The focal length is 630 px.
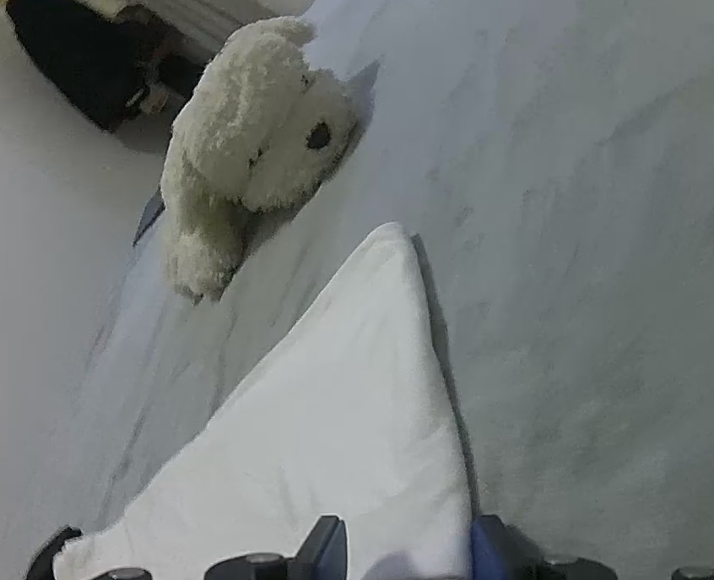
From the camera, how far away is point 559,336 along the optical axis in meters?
0.164

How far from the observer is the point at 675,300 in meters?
0.136

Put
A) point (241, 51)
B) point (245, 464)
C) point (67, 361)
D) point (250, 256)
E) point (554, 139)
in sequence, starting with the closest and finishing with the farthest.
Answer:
point (554, 139) < point (245, 464) < point (241, 51) < point (250, 256) < point (67, 361)

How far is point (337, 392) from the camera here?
9.07 inches

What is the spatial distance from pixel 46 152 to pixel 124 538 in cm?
222.2

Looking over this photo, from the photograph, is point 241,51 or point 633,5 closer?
point 633,5

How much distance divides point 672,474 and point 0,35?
2935 mm

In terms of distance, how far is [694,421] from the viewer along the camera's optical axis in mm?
115

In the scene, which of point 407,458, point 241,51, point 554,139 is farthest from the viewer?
point 241,51

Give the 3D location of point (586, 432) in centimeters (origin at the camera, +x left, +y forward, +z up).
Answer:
(-5.4, 13.8, -3.3)

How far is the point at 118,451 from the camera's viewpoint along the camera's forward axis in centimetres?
54.9

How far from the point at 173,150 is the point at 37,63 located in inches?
89.33

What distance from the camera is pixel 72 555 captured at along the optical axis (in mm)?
389

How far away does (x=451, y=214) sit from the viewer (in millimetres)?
252

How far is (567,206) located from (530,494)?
94mm

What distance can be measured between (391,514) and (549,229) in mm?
100

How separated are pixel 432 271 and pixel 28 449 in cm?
177.8

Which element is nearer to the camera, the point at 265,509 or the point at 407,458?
the point at 407,458

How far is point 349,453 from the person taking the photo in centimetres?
20.1

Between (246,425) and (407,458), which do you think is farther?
(246,425)

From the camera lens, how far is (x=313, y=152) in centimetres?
43.3

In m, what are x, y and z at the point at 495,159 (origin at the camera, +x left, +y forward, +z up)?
(-0.054, 0.245, 0.053)

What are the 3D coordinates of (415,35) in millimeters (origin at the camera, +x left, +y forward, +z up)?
(-41, 454, 196)
